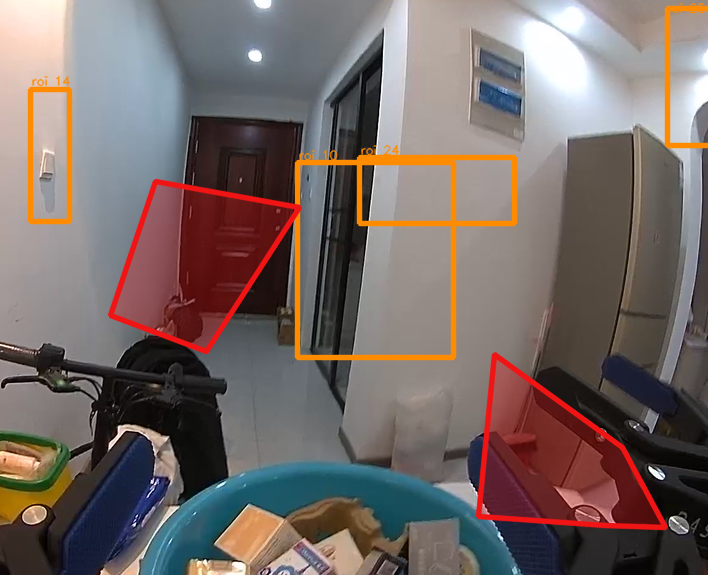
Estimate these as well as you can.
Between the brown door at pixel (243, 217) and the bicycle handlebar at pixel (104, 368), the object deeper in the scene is the brown door.
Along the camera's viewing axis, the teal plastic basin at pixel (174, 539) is 0.25 m out.
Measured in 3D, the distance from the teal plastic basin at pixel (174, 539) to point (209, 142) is 3.97 m.
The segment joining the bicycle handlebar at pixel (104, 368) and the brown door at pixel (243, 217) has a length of 3.43 m.
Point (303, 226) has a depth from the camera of 3.61 m.
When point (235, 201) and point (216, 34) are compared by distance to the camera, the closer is point (216, 34).
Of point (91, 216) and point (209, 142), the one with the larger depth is point (209, 142).
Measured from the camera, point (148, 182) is 2.18 m away.
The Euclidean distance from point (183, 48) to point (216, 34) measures 0.37 m.
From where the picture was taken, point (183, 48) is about 2.31 m away.
